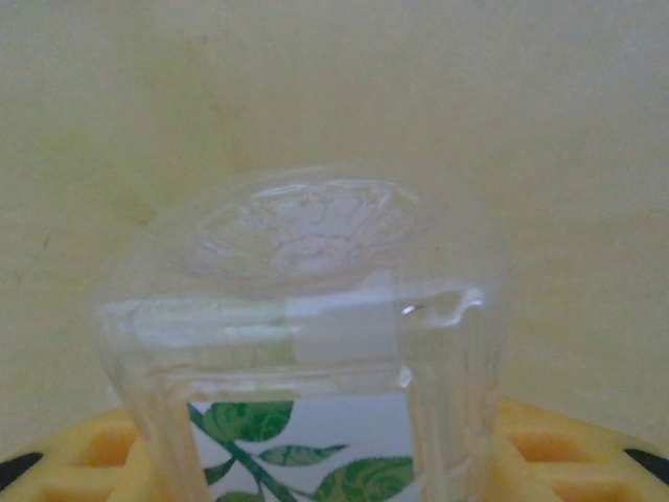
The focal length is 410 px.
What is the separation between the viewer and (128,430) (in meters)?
0.070

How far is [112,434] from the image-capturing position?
6.9cm

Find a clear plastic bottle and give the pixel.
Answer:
(315, 303)

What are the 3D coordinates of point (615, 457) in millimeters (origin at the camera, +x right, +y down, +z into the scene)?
(42, 30, 60)

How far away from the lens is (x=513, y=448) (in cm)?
6.3

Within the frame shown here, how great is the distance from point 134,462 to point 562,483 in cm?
6.1

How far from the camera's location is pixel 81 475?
0.057m

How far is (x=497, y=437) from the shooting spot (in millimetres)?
66

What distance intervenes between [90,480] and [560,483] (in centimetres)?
6.5

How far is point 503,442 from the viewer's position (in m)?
0.065

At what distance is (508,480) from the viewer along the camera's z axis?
5.5 cm

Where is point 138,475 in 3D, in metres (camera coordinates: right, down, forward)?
(-0.026, 0.031, 0.056)

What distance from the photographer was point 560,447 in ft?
0.220
